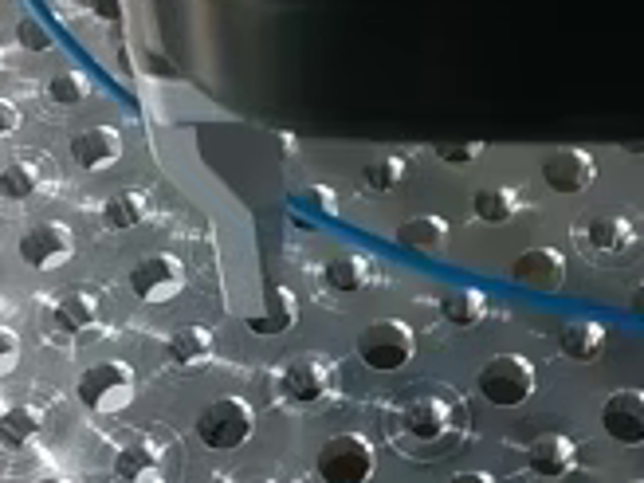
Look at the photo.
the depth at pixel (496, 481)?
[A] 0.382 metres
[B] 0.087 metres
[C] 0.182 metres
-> [C] 0.182 metres
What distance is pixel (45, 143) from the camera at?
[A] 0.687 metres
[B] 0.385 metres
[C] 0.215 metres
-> [C] 0.215 metres
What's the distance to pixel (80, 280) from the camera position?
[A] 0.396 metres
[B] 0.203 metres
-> [B] 0.203 metres
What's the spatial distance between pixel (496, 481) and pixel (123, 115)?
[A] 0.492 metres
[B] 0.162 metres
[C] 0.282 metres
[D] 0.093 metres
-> [D] 0.093 metres
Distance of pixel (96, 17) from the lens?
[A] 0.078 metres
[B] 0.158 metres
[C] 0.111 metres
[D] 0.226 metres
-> [D] 0.226 metres
